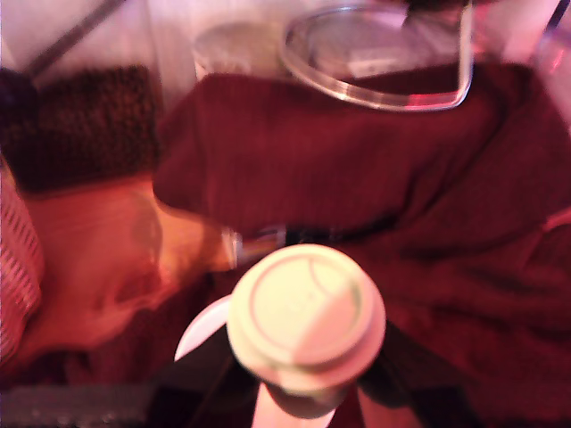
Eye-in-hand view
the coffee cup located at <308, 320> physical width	0.03 metres
